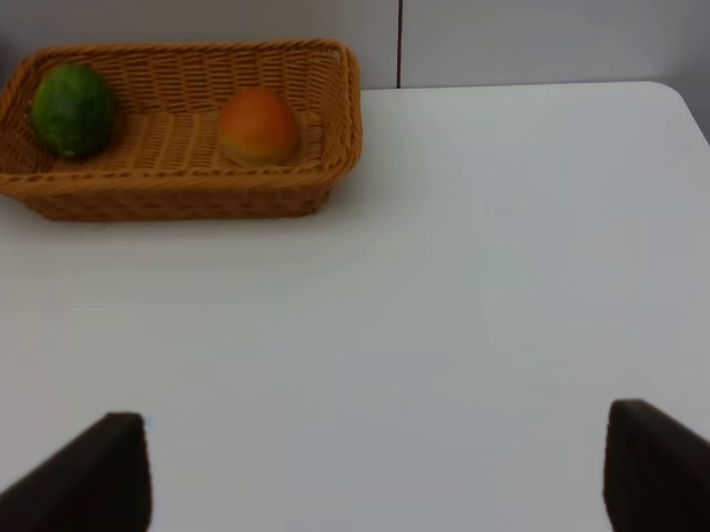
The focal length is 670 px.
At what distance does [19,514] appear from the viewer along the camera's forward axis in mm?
86

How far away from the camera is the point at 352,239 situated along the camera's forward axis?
1.721 ft

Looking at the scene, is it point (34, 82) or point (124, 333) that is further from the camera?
point (34, 82)

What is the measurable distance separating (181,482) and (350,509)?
0.324ft

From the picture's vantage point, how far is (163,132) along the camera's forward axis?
61.1cm

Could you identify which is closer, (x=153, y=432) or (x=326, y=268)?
(x=153, y=432)

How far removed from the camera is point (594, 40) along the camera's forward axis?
2.092ft

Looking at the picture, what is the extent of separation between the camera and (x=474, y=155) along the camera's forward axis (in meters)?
0.594

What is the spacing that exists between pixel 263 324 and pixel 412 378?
112 mm

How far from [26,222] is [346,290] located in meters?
0.275

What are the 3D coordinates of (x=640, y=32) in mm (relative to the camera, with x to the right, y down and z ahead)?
(269, -223, 633)

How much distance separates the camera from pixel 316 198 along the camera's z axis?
52.2cm

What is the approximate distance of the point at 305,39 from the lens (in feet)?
2.062

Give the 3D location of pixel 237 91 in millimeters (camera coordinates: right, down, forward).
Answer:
(-107, -166, 623)

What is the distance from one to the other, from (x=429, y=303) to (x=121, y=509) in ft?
1.232

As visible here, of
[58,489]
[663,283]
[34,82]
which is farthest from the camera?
[34,82]

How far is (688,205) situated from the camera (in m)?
0.538
